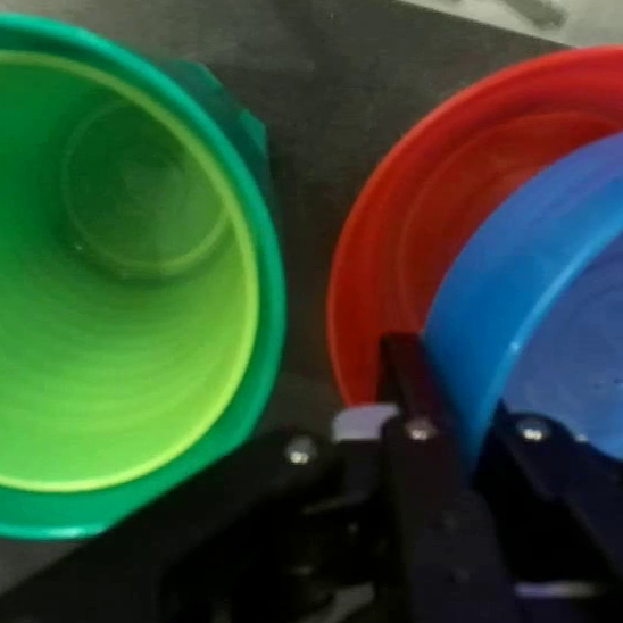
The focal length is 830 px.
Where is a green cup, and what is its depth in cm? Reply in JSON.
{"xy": [13, 271], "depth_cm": 19.3}
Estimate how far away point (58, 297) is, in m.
0.202
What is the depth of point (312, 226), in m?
0.237
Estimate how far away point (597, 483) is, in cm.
10.7
